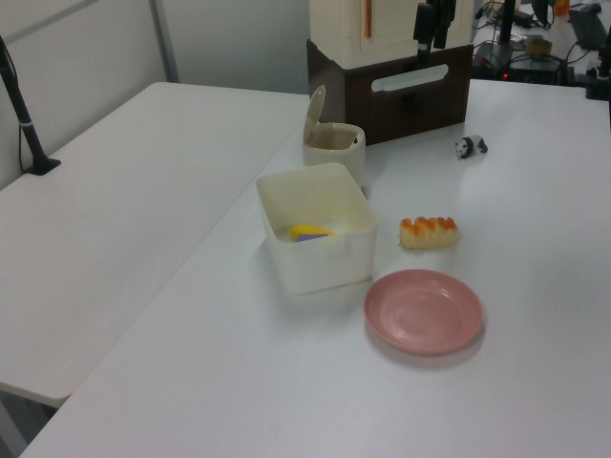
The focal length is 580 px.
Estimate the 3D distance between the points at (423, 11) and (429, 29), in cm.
3.0
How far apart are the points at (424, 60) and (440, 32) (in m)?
0.102
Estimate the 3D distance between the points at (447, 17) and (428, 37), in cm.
9.3
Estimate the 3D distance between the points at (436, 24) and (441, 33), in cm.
9.1
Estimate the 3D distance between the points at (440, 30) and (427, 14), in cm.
12.6
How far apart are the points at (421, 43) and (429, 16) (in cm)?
5.2
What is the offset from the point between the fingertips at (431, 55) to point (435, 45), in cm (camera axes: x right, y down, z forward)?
1.6, -2.9, 3.0
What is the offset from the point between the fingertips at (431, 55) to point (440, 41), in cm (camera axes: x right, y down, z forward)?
2.3, -3.4, 2.2
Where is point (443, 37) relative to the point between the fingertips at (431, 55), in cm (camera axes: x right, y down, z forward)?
2.7, -3.9, 1.6
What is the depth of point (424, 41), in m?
1.000
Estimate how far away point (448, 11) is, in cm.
104.1
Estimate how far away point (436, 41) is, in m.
1.109
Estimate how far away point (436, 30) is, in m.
1.016
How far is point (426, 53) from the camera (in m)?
1.035
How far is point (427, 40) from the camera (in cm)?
100.0
